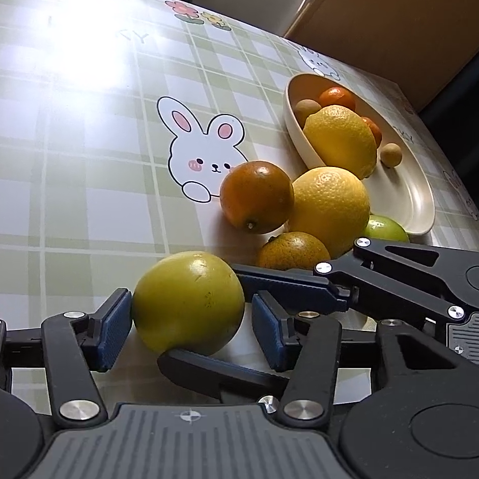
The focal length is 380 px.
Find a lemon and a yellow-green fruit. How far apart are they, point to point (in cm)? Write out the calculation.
Lemon: pixel (342, 139), depth: about 25.8 cm
Yellow-green fruit: pixel (189, 310), depth: about 12.6 cm
Offset across the image: about 13.8 cm
Depth offset = 25.8 - 12.6 = 13.2 cm
Straight-line distance = sqrt(offset across the image^2 + depth offset^2) = sqrt(13.8^2 + 13.2^2) = 19.1 cm
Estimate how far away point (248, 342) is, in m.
0.183
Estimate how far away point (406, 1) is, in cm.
52.1
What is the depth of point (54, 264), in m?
0.163
